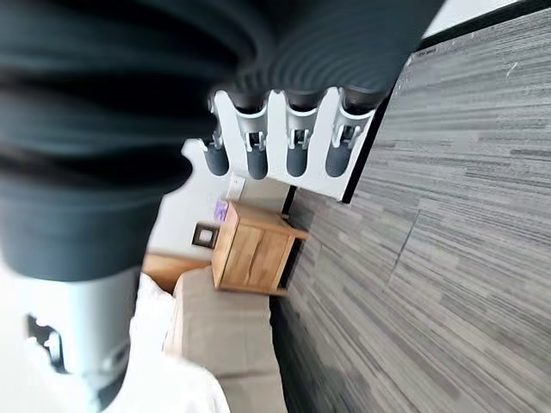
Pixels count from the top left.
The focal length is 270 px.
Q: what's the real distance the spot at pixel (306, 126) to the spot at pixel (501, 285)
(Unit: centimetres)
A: The distance is about 71.0 cm.
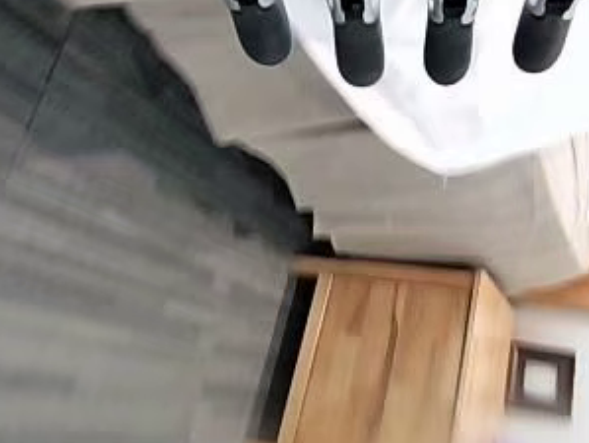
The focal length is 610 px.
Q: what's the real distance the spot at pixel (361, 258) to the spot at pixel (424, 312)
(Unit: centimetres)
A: The distance is about 15.7 cm.
